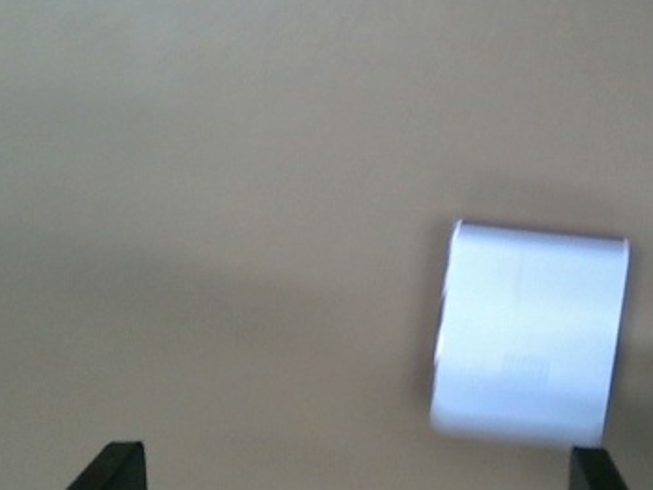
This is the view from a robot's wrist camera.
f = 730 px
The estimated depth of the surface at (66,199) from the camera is 13.8 inches.
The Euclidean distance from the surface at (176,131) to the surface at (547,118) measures 6.4 inches.
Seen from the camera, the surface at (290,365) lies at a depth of 13.4 inches.
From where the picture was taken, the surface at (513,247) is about 11.8 inches away.
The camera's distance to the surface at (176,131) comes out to 13.1 inches.
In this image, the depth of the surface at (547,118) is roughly 11.5 inches.
